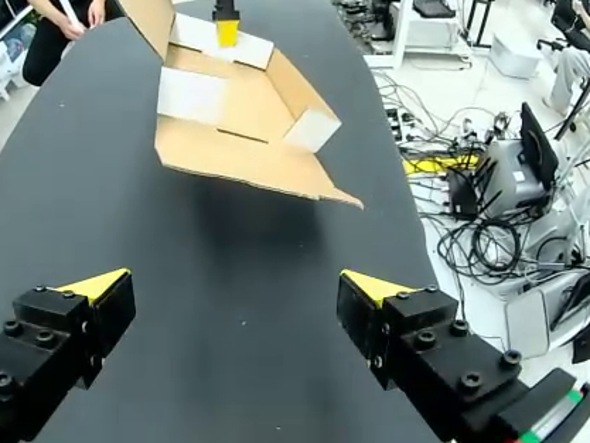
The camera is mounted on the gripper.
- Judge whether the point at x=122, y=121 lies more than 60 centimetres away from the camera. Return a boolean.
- False
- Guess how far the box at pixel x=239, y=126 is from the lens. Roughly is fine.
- Measured from the camera, the box at pixel x=239, y=126 is 23 centimetres away.
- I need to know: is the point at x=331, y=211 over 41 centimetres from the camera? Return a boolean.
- False
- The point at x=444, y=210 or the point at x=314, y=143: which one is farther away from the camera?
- In terms of distance to the camera, between the point at x=444, y=210 and the point at x=314, y=143 the larger belongs to the point at x=444, y=210.
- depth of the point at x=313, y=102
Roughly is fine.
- In camera coordinates, the point at x=313, y=102 has a depth of 27 centimetres.
